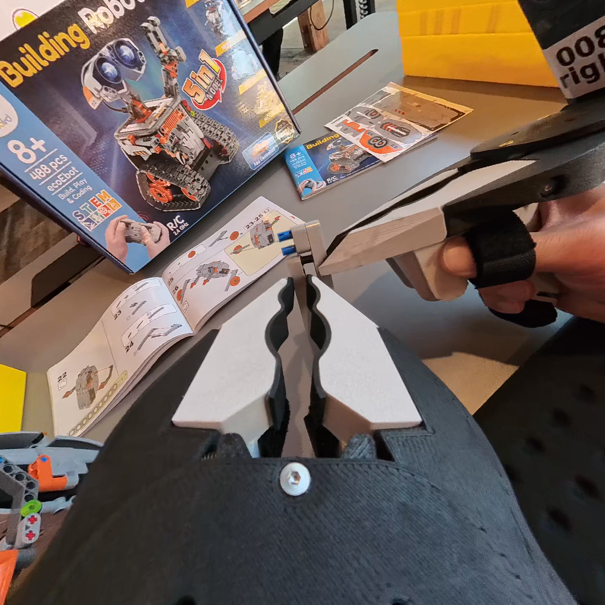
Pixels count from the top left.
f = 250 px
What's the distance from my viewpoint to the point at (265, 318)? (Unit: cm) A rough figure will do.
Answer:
10 cm
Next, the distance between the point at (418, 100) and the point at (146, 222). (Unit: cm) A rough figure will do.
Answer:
42 cm
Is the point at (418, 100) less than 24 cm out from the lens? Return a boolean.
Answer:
False
